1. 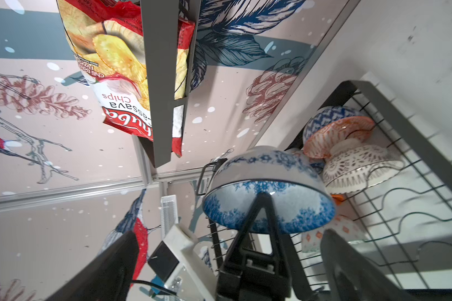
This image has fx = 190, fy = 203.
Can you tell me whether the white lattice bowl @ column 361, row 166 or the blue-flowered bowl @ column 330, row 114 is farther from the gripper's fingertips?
The blue-flowered bowl.
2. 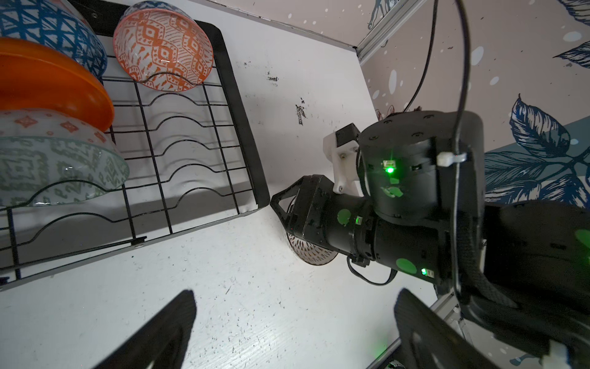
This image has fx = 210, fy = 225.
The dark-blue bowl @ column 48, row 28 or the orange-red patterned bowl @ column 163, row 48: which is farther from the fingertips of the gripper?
The orange-red patterned bowl.
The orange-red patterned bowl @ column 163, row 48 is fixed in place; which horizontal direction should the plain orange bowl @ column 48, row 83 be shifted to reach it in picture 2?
Right.
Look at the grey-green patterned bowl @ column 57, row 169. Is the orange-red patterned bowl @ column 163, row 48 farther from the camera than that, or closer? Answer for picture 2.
Farther.
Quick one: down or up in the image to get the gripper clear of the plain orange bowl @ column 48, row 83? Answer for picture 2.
Down.
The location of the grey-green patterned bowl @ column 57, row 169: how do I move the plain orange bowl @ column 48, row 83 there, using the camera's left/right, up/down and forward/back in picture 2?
0.020 meters to the right, 0.077 meters down and 0.009 meters back.
